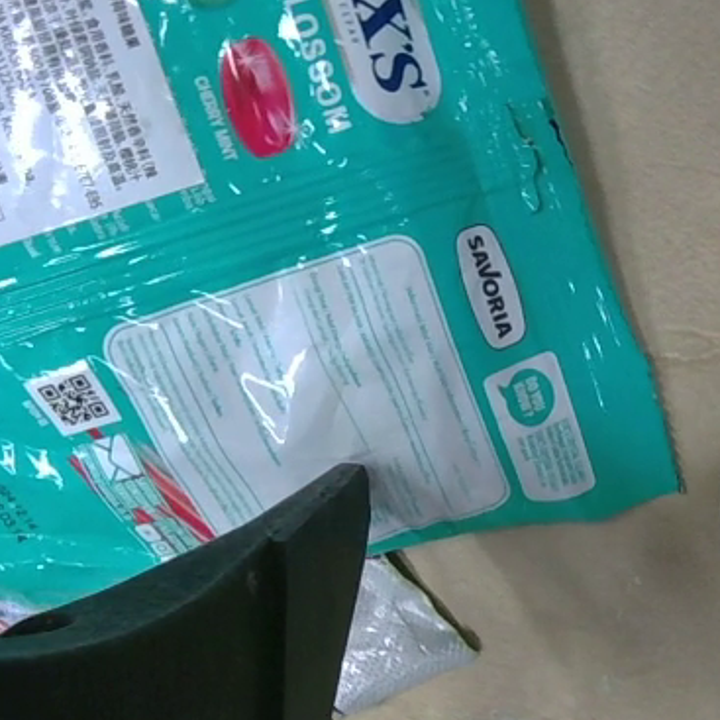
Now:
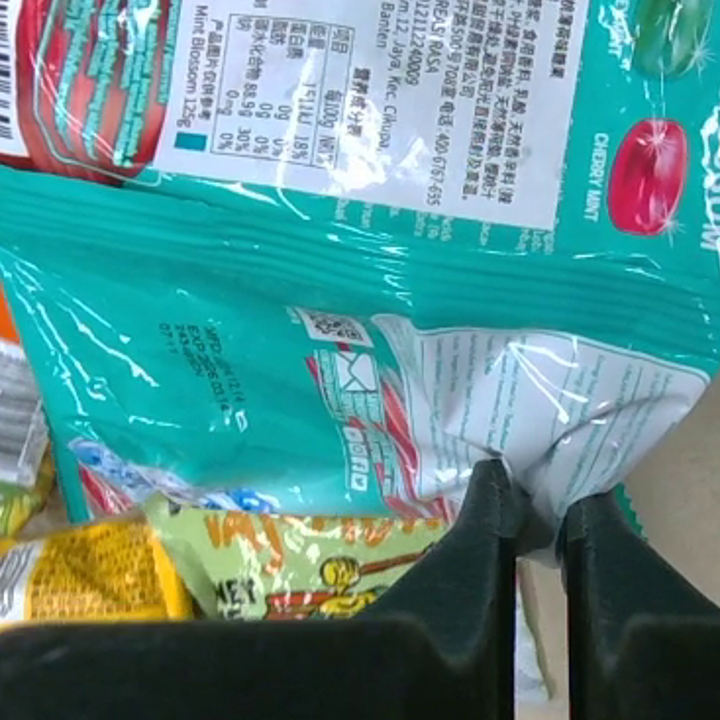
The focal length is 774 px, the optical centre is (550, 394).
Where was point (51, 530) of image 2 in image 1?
out of view
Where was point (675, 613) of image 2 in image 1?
on the gripper
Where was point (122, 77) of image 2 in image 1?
out of view
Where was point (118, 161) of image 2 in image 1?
out of view
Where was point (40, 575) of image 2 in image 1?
out of view
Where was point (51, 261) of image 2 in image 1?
out of view
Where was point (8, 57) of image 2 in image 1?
out of view
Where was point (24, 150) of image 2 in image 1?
out of view
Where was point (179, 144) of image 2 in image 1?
out of view
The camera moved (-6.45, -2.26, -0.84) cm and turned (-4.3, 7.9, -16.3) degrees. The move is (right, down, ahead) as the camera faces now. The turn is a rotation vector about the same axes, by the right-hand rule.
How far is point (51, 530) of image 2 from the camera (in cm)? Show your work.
Match in image 1: out of view, so can't triangulate
Depth ≈ 19.3 cm
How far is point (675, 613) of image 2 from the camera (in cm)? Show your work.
Match in image 1: it moves with the camera, so can't triangulate
Depth ≈ 8.0 cm
